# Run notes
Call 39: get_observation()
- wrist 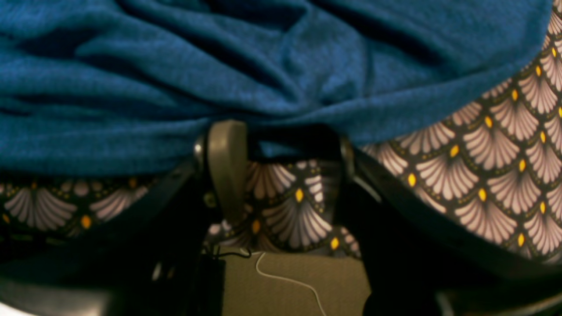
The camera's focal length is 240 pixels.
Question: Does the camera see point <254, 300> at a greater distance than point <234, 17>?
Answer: Yep.

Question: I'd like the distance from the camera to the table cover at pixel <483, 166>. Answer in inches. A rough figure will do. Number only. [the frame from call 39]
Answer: 5

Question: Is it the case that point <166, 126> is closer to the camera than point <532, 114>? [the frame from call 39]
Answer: Yep.

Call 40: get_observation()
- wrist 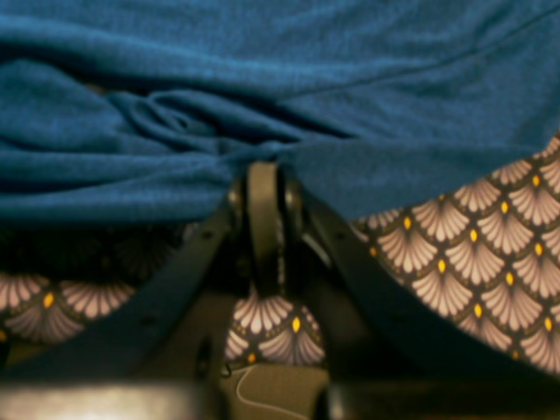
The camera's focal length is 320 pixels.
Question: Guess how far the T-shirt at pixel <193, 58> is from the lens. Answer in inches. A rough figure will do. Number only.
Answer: 6

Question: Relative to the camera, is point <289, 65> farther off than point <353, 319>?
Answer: Yep.

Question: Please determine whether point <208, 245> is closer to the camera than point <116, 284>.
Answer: Yep.

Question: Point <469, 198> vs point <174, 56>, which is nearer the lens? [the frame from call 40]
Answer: point <174, 56>

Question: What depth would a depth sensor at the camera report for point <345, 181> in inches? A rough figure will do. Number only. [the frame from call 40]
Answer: 6

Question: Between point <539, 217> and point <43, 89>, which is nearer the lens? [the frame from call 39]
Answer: point <43, 89>

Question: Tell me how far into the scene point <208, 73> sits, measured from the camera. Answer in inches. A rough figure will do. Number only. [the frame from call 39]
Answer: 4

